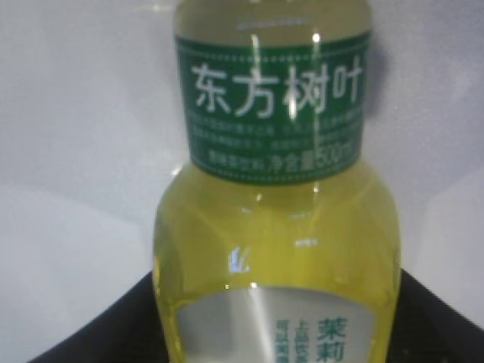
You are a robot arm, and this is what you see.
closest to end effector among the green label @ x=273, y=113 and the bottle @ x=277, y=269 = the bottle
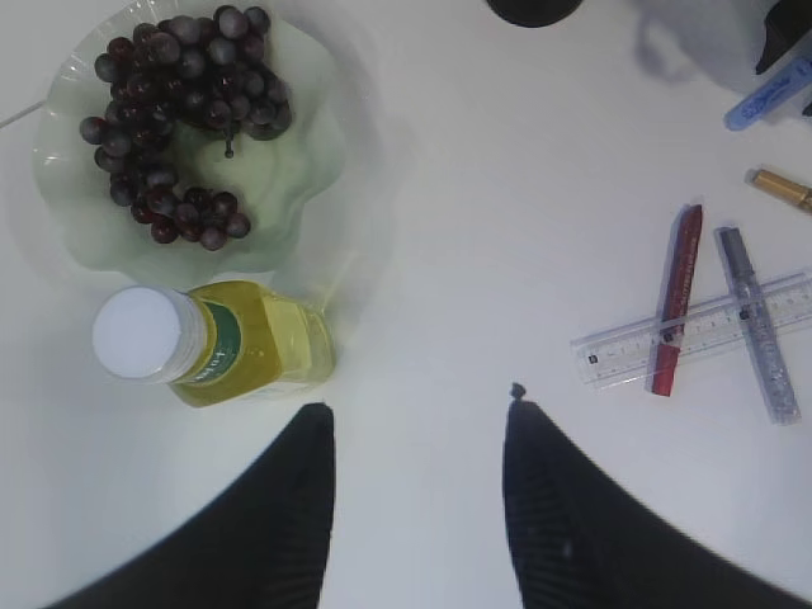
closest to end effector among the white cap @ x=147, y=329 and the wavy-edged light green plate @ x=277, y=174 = the white cap
